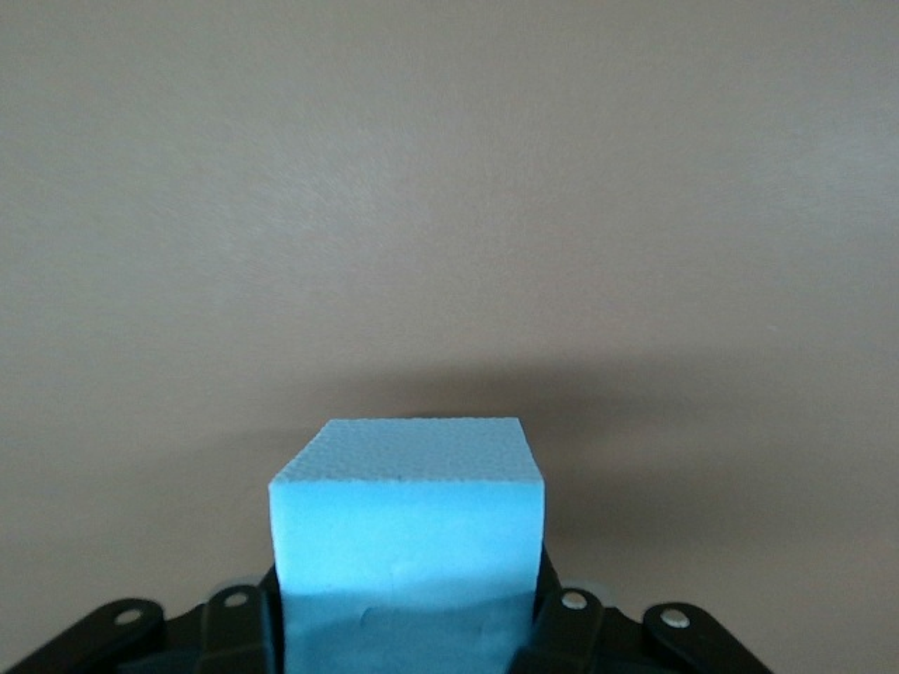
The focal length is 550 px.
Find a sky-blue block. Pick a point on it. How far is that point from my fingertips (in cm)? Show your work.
Where the fingertips would meet: pixel (419, 548), depth ≈ 16.4 cm
Sky-blue block: pixel (408, 520), depth ≈ 12.3 cm
Ahead = object depth − fingertip depth = 12.3 − 16.4 = -4.1 cm
Right of the fingertips ≈ 0.0 cm
Down from the fingertips ≈ -2.2 cm
Straight-line distance = √(ahead² + right² + down²) = √((-4.1)² + 0.0² + (-2.2)²) = 4.7 cm
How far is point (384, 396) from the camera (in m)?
0.222
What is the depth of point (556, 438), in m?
0.222
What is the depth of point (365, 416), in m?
0.222
